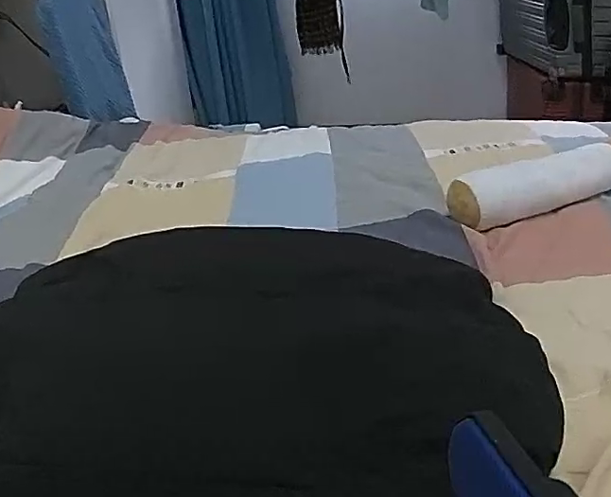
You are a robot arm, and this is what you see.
Operator: Taking depth into account, what's the distance between pixel x=10, y=182 and pixel x=214, y=68?
Robot: 4.7 feet
Operator: More than 10 feet between the camera and pixel x=214, y=68?
Robot: no
Operator: What's the camera depth reading for pixel x=10, y=182?
Robot: 3.3 feet
Operator: whats closer to the camera pixel x=514, y=67 or pixel x=132, y=62
Robot: pixel x=132, y=62
